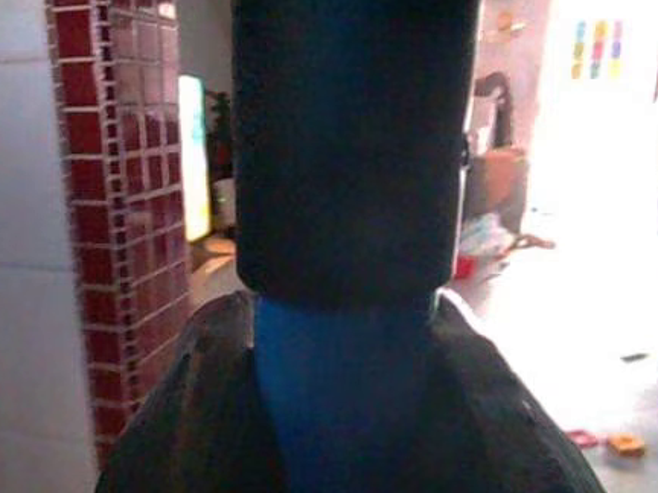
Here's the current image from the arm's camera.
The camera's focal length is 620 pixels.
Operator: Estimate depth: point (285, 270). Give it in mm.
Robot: Close to 63 millimetres.
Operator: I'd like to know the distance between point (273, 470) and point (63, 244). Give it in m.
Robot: That's roughly 0.649 metres.
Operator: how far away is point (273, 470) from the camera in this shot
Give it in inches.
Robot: 2.6 inches, roughly.
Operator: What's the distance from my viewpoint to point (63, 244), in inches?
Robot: Roughly 25.6 inches.
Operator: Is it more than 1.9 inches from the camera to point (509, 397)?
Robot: Yes
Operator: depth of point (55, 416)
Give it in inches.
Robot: The camera is 28.1 inches from point (55, 416).
